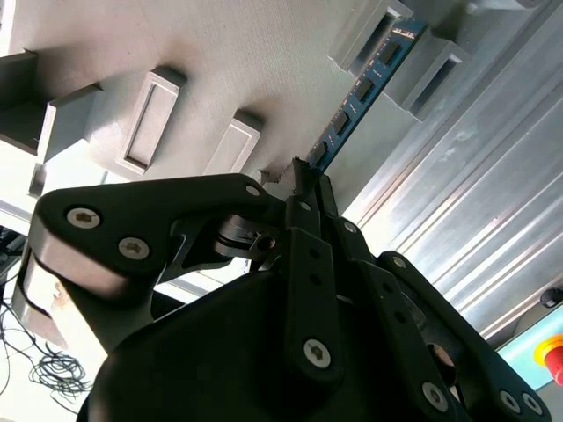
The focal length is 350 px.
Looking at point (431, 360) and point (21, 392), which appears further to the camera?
point (21, 392)

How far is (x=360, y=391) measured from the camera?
0.07 metres

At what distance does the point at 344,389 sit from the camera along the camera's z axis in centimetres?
6.9

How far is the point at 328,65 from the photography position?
18.1cm

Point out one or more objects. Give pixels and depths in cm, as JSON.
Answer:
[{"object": "holder", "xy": [159, 112], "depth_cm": 18.6}]

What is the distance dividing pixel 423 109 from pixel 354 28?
5.1 cm

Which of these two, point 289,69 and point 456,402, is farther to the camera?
point 289,69

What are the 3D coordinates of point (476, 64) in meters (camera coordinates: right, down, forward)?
(0.104, -0.076, 0.183)

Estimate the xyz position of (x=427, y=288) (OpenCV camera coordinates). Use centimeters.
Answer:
(4.9, 2.7, 11.4)

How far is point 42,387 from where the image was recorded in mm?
1594

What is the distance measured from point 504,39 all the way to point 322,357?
0.630ft

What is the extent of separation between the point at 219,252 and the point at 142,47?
0.13 metres

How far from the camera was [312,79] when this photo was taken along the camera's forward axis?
0.605 ft

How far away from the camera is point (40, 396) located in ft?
5.37

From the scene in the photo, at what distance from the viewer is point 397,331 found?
8.0cm

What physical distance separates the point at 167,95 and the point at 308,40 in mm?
77

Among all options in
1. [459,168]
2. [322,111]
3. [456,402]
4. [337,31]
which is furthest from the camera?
[459,168]

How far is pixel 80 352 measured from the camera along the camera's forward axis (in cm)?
7.2
